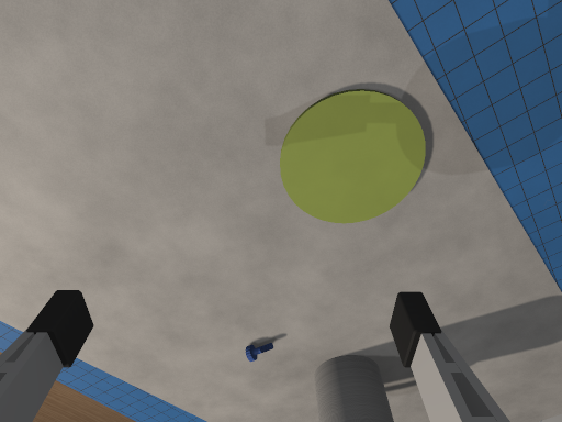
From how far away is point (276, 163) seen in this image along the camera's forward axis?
9.04 inches

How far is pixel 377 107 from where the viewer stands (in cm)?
20.6

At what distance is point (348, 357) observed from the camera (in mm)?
345

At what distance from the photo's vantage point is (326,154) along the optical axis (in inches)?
8.76

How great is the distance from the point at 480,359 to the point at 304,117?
31.7cm

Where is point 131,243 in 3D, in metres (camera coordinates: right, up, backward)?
(-0.113, -0.024, -0.264)

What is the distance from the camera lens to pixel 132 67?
195mm

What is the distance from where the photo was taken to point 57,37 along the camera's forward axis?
0.611 ft

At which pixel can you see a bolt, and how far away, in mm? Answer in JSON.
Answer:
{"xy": [254, 351], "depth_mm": 327}

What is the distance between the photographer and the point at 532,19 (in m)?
0.187

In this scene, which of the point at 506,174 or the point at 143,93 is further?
the point at 506,174

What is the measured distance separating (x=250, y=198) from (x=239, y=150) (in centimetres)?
3.7

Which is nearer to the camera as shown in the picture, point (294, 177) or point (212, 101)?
point (212, 101)

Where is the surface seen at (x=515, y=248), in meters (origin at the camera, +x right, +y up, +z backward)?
(0.184, -0.030, -0.275)

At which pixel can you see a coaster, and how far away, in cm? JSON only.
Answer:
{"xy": [352, 156], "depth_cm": 22.4}

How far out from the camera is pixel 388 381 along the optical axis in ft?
1.231

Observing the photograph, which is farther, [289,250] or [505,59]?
[289,250]

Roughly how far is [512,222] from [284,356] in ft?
0.761

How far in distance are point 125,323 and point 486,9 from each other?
0.347m
